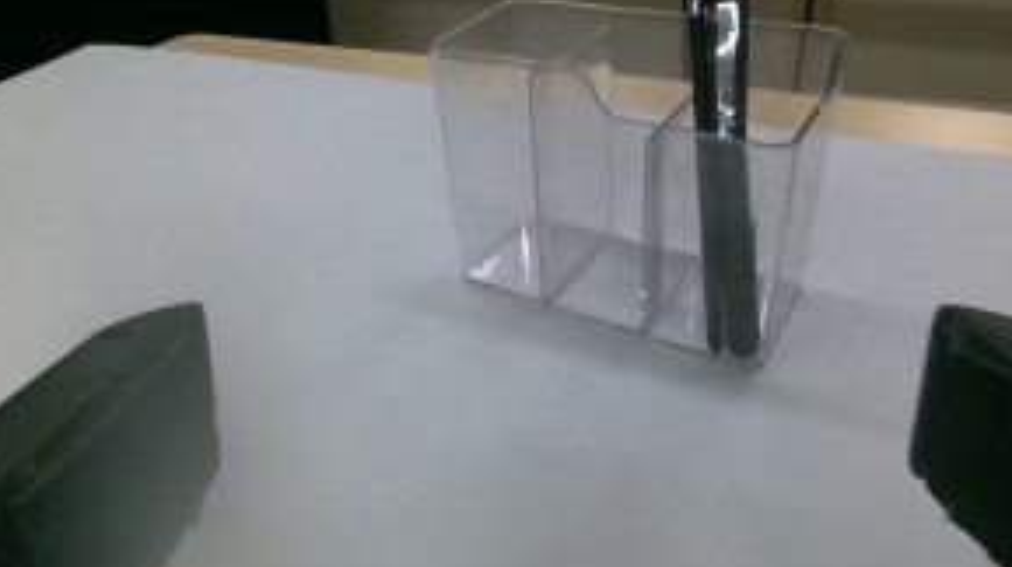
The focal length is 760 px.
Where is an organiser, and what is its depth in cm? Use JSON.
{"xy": [576, 152], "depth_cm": 24.9}
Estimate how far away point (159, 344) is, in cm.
8.0
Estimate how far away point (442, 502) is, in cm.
22.8
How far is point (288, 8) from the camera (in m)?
1.347
